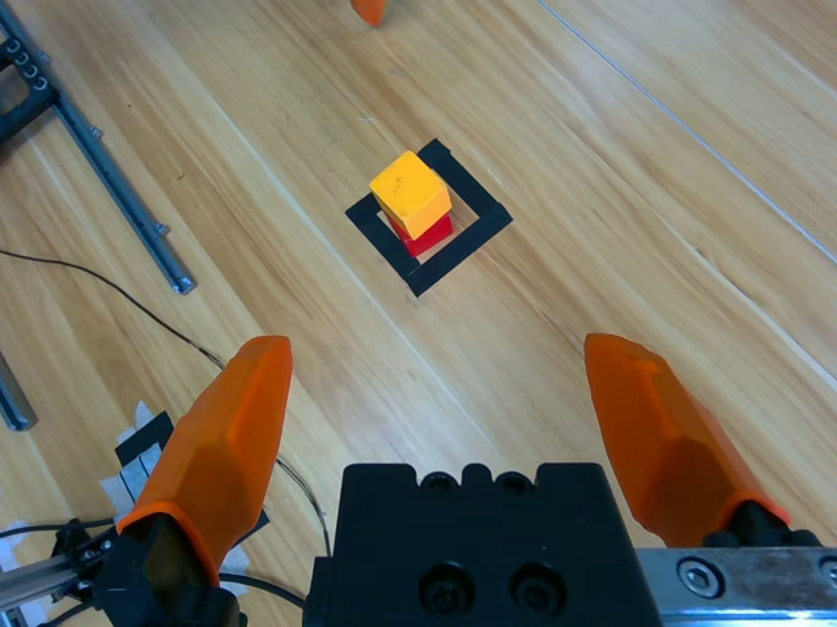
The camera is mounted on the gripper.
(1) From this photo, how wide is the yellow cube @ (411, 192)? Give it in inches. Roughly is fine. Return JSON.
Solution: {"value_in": 2}
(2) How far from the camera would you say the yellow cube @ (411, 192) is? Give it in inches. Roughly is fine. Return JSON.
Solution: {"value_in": 14}
